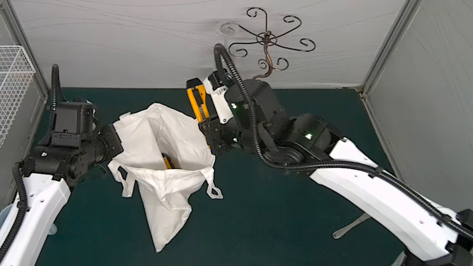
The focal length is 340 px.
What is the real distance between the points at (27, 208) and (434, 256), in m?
0.54
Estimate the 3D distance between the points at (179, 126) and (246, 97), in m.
0.36
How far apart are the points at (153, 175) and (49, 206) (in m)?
0.26
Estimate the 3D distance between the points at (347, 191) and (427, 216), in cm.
9.9
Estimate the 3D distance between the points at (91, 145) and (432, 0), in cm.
99.1
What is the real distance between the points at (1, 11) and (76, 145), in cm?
65.2
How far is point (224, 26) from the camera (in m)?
0.94
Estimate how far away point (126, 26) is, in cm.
108.7
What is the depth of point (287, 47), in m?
0.91
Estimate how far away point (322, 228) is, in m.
0.90
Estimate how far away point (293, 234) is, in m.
0.90
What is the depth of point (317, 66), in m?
1.20
